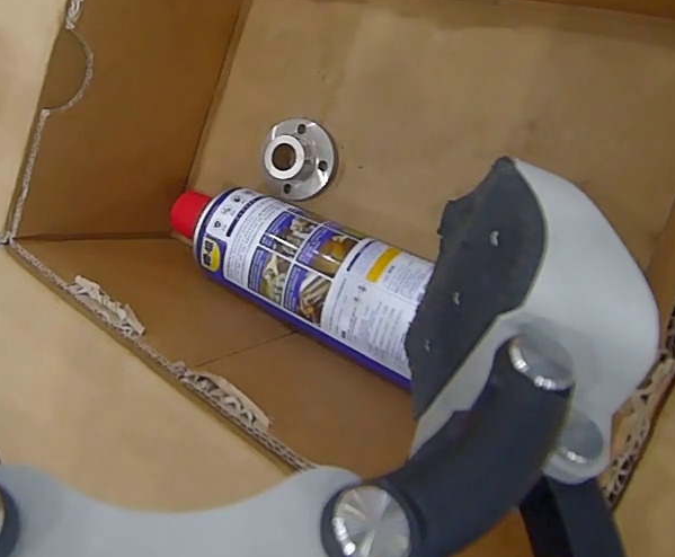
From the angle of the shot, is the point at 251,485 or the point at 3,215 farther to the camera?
the point at 3,215

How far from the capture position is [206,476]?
230 mm

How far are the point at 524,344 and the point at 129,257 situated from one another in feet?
0.985

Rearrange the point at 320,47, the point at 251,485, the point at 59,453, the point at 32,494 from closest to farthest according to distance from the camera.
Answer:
the point at 32,494, the point at 251,485, the point at 59,453, the point at 320,47

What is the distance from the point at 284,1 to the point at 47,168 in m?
0.206

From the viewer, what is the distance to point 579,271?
8.6 cm

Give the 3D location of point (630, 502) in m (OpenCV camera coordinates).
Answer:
(0.079, 0.060, 0.183)

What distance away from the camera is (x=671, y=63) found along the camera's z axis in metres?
0.284

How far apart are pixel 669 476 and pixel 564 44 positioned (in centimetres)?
21.8

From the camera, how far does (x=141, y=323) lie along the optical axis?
263mm

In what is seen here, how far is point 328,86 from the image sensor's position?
0.358 metres

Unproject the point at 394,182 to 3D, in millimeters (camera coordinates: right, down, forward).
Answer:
(34, -59, 349)

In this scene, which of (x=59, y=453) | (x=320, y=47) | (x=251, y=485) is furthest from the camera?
(x=320, y=47)

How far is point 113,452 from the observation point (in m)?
0.252

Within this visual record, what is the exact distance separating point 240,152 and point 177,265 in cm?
9.7

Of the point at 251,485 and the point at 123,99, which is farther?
the point at 123,99

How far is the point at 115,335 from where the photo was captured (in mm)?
252

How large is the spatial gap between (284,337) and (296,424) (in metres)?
0.087

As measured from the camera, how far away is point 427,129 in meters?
0.337

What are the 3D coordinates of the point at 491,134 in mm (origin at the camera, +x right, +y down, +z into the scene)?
(86, -81, 323)

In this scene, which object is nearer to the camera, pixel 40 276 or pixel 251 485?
pixel 251 485

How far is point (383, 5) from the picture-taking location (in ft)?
1.097
